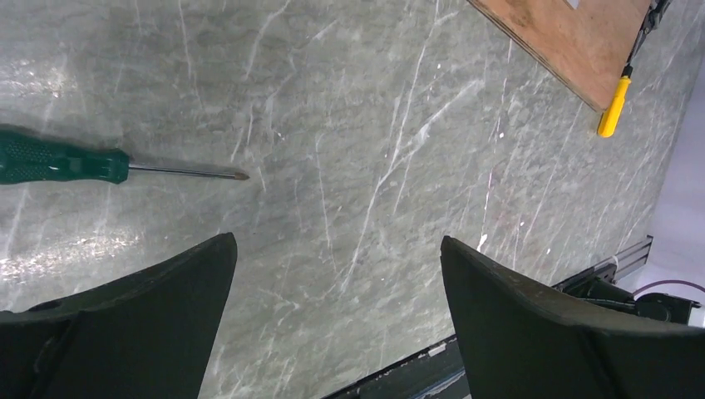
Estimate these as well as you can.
Input: What is the separation between the fingertips and the wooden board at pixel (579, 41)? [inches] No need to be exact. Use a full sentence.
Output: Distance from the claw tips to the wooden board is estimated at 17 inches.
Input: Test item: indicate whether the green-handled screwdriver is located left or right of the gripper. Use a full sentence.
Output: In this image, the green-handled screwdriver sits on the gripper's left.
